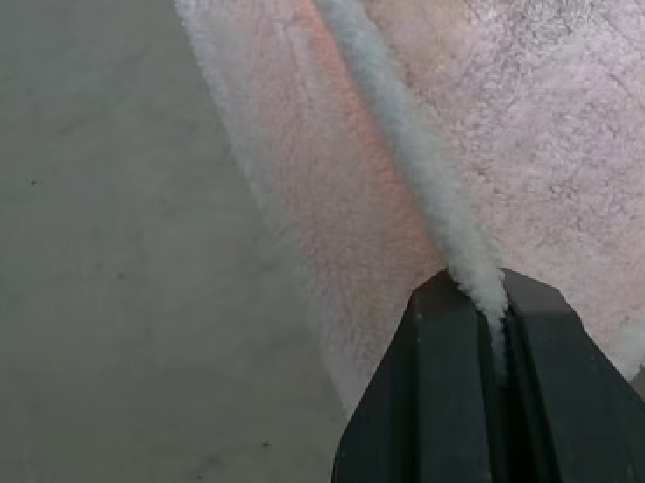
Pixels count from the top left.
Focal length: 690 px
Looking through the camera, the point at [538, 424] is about 6.4 centimetres away.
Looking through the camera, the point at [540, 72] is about 12.2 centimetres away.
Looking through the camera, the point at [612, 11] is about 13.1 centimetres away.
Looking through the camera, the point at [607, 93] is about 12.5 centimetres away.
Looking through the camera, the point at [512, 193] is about 11.4 centimetres away.
